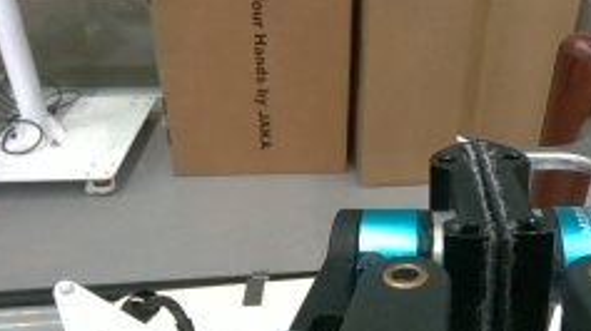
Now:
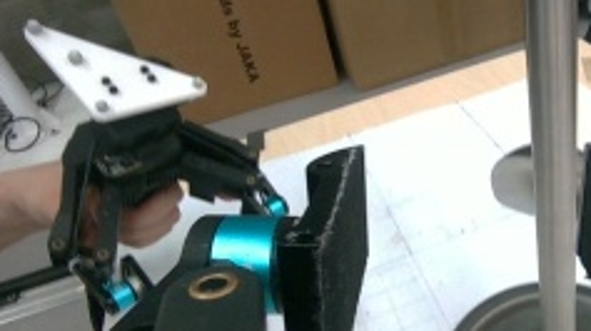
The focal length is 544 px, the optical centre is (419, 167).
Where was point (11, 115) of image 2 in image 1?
[18, 114]
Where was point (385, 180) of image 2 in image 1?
out of view
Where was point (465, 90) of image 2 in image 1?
hidden
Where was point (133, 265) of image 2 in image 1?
out of view
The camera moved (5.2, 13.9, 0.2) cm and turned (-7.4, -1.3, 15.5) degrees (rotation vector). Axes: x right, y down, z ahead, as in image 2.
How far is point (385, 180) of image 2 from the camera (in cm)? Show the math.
Same point in image 1: out of view, so can't triangulate
Depth by eye: about 52.1 cm
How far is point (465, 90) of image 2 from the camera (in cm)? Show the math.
Same point in image 1: hidden, so can't triangulate
Depth by eye: about 65.7 cm
